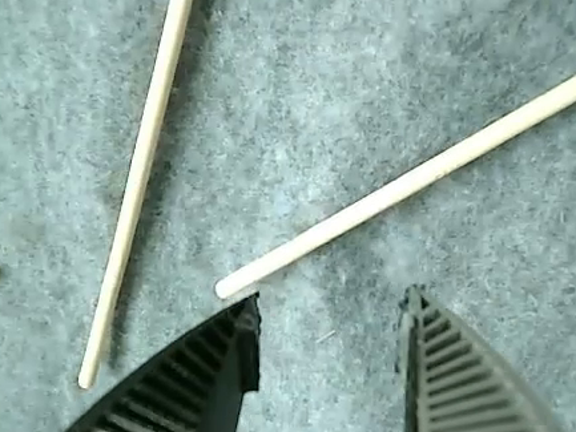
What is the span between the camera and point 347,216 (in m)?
0.178

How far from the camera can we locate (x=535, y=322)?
7.12 inches

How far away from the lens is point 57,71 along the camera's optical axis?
18.6cm

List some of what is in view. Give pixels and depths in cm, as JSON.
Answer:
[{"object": "loose chopstick", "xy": [466, 149], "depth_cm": 16.2}]

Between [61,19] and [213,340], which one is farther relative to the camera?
[61,19]

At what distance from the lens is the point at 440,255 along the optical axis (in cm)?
18.0

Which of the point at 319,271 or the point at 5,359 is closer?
the point at 319,271

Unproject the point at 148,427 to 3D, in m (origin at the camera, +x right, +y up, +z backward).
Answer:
(-0.021, -0.032, -0.092)

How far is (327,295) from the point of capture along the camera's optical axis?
0.633 feet

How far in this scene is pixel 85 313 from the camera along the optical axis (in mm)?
219

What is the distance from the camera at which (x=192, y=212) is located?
193 millimetres

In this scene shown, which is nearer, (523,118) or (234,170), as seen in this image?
(523,118)

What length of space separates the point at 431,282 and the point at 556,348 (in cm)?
4.2

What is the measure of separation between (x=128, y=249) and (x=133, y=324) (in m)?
0.031

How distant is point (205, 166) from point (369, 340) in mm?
77

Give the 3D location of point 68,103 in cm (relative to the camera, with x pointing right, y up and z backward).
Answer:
(-6.9, 3.5, -18.9)

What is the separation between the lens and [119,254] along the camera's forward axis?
20.3 centimetres

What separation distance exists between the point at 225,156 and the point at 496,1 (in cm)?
8.6
